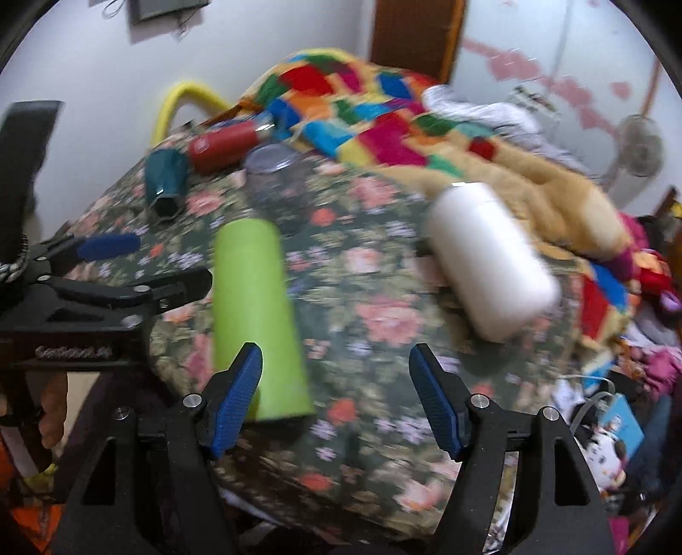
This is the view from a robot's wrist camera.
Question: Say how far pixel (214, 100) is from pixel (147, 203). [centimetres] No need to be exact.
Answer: 129 cm

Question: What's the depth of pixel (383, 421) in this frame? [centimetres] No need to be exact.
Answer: 18 cm

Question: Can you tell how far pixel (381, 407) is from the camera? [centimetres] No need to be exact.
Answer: 19 cm

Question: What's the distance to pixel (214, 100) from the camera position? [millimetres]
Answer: 1086 mm

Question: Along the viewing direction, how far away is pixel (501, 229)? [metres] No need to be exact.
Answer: 0.18 m

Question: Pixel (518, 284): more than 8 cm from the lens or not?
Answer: Yes

